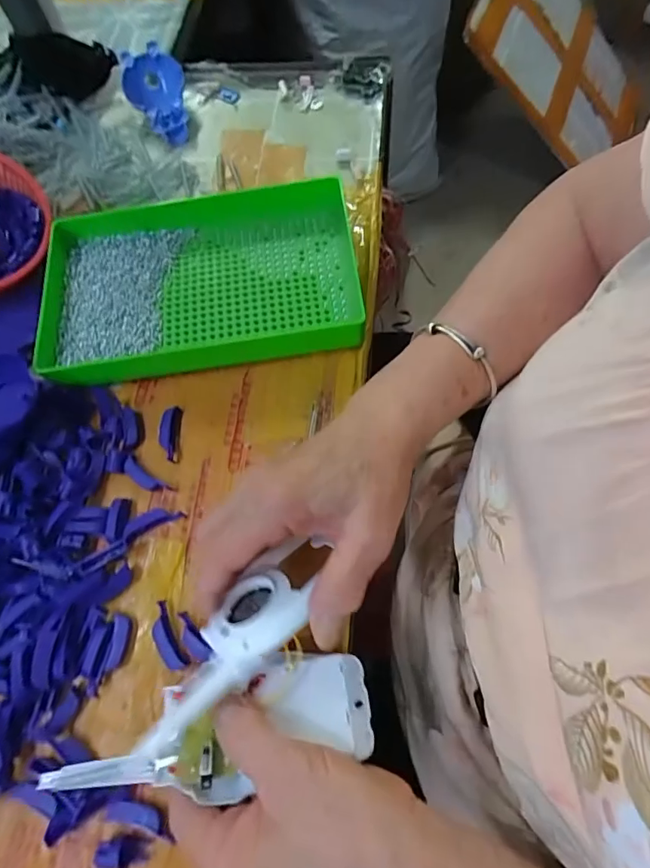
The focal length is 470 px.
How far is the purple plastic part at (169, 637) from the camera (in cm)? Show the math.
Opposite edges: (158, 602), (185, 668)
Real size ≈ 4.5 cm
Size in pixels = √((185 − 158)² + (668 − 602)²) = 71 px
Depth = focal length × real size ÷ size in pixels = 470 × 4.5 ÷ 71 = 29.8 cm
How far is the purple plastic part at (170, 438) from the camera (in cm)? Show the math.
Opposite edges: (174, 406), (169, 461)
Real size ≈ 4.1 cm
Size in pixels = √((174 − 169)² + (461 − 406)²) = 55 px
Depth = focal length × real size ÷ size in pixels = 470 × 4.1 ÷ 55 = 35.0 cm
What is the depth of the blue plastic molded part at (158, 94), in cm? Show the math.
Opposite edges: (151, 42), (162, 137)
Real size ≈ 9.4 cm
Size in pixels = √((162 − 151)² + (137 − 42)²) = 96 px
Depth = focal length × real size ÷ size in pixels = 470 × 9.4 ÷ 96 = 46.0 cm
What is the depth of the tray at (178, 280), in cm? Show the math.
Opposite edges: (39, 307), (356, 261)
Real size ≈ 25.4 cm
Size in pixels = √((356 − 39)² + (307 − 261)²) = 320 px
Depth = focal length × real size ÷ size in pixels = 470 × 25.4 ÷ 320 = 37.3 cm
